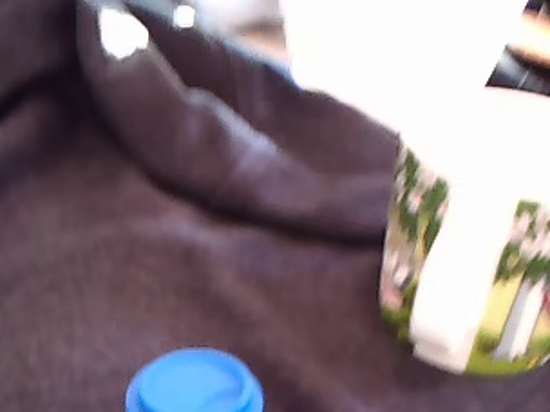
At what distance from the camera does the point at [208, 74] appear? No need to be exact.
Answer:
I'd estimate 42 cm.
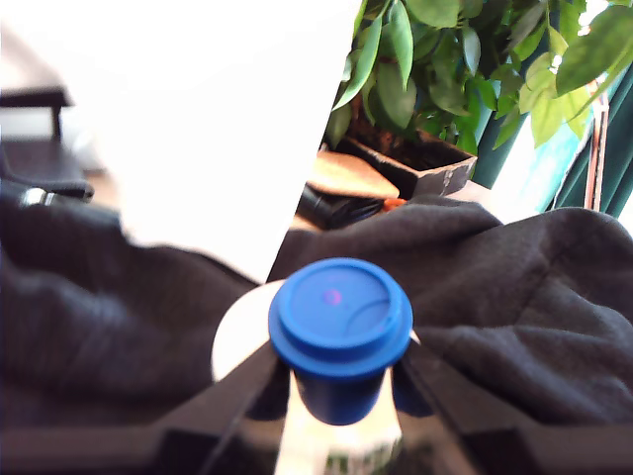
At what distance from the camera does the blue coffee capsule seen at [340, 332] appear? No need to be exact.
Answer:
I'd estimate 10 cm.
